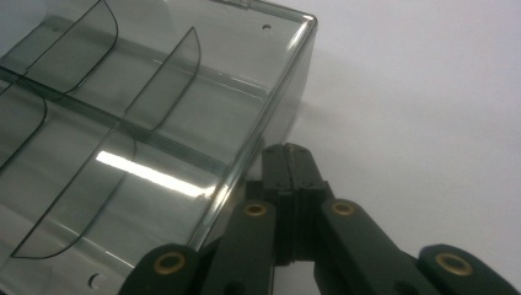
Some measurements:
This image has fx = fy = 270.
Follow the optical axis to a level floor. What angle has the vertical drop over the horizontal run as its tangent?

64°

